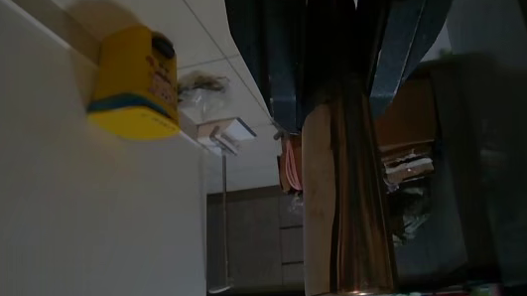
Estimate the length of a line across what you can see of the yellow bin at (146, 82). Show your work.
Real size ≈ 19.4 cm
Edge pixels: (97, 84), (175, 81)
Apparent size = √((175 - 97)² + (84 - 81)²) = 78 px
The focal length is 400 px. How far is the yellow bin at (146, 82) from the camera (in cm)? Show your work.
Depth = focal length · real size / apparent size = 400 · 19.4 / 78 = 99.5 cm
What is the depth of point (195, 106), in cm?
124.6
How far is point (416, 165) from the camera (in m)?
1.225
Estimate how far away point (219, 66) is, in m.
1.176
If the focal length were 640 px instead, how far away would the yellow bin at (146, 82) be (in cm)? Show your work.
Depth = focal length · real size / apparent size = 640 · 19.4 / 78 = 159.2 cm
